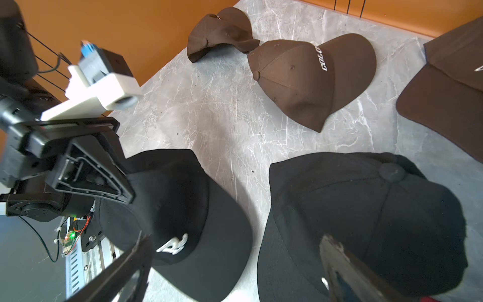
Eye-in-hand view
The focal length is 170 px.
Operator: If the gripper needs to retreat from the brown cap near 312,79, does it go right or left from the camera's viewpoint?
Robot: Left.
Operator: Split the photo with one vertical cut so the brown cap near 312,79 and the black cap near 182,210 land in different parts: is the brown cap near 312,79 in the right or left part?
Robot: Right.
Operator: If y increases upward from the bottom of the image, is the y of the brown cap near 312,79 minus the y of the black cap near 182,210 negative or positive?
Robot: Positive.
